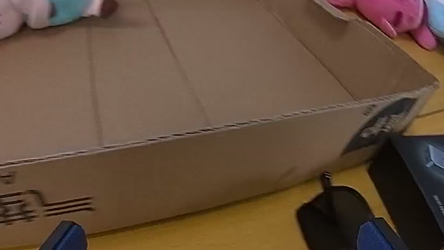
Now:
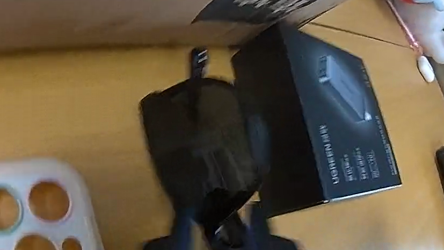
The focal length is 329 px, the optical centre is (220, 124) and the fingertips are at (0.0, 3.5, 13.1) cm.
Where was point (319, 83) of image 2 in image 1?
[427, 167]
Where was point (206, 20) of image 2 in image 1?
[348, 152]
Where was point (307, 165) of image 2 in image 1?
[433, 223]
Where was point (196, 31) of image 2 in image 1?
[343, 160]
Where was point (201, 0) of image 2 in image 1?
[340, 145]
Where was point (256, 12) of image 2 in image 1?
[376, 137]
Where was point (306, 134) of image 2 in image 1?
[427, 205]
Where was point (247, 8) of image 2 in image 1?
[369, 137]
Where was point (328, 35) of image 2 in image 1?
[430, 121]
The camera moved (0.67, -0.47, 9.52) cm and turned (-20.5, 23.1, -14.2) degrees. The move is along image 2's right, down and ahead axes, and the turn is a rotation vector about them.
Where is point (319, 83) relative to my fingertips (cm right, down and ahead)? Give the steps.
In image 1: (427, 167)
Lens distortion: too large to triangulate
Estimated depth ≈ 17.1 cm
Right of the camera ≈ 5.4 cm
Down from the camera ≈ -2.2 cm
Offset = (right, down, depth) − fingertips = (5.4, -2.2, 17.1) − (0.0, 3.5, 13.1) = (5.4, -5.7, 4.0) cm
If I closed now, would that point be between the fingertips? no
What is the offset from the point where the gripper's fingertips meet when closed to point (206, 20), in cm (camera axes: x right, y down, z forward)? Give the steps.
In image 1: (348, 152)
Lens distortion: too large to triangulate
Estimated depth ≈ 15.8 cm
Right of the camera ≈ -0.7 cm
Down from the camera ≈ -5.2 cm
Offset = (right, down, depth) − fingertips = (-0.7, -5.2, 15.8) − (0.0, 3.5, 13.1) = (-0.7, -8.7, 2.7) cm
If I closed now, would that point be between the fingertips? no
